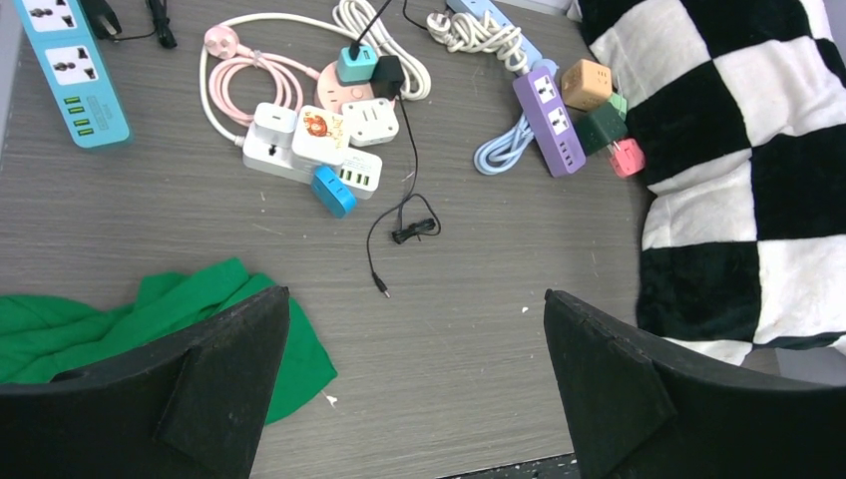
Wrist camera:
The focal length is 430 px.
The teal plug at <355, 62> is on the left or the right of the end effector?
Left.

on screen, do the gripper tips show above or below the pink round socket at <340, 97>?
Below.

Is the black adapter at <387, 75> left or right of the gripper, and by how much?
Left 40 millimeters.

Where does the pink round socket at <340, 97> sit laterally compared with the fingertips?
Left 100 millimeters.

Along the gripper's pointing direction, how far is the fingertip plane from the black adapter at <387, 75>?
402 millimeters.

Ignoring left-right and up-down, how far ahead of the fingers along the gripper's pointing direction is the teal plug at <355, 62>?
406 millimeters.

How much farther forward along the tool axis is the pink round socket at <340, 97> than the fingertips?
403 millimeters.

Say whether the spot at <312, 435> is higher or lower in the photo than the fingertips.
Lower.

